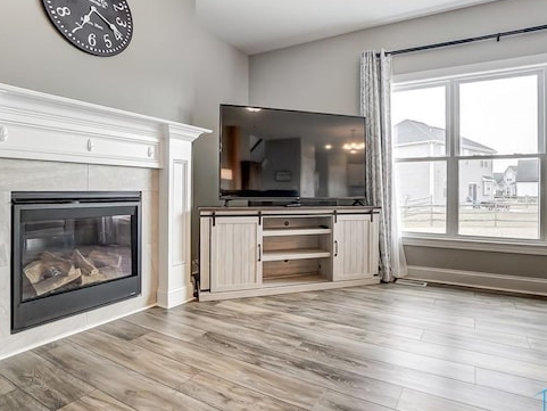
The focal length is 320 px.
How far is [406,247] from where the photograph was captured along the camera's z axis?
3.39m

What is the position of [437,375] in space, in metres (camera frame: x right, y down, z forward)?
(0.81, 0.83, 1.55)

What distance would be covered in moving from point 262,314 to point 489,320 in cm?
163

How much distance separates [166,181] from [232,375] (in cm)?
157

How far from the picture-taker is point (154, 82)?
105 inches

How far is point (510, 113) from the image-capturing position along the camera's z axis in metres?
2.88

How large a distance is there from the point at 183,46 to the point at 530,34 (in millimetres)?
3137

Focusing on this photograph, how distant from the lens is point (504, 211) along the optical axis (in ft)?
9.63

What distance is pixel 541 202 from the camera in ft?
9.05

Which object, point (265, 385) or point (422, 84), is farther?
point (422, 84)

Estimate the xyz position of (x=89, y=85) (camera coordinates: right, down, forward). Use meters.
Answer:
(-1.23, -0.81, 2.25)

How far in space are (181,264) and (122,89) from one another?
1418 millimetres

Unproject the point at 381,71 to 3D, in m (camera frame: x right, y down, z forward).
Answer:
(1.16, -1.44, 3.29)

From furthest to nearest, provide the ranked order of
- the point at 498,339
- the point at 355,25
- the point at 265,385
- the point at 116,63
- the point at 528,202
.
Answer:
the point at 355,25 > the point at 528,202 > the point at 116,63 > the point at 498,339 > the point at 265,385

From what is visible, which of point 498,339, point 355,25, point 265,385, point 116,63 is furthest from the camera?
point 355,25

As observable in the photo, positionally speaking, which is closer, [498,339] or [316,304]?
[498,339]

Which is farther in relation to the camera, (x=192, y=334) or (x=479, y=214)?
(x=479, y=214)

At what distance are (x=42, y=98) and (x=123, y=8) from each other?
1.04 m

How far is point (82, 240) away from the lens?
2.29 meters

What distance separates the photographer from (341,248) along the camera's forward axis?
10.2 ft

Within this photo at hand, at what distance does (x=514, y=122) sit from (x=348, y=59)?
5.98 ft

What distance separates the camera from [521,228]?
2855 millimetres

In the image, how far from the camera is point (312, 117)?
3.15 metres
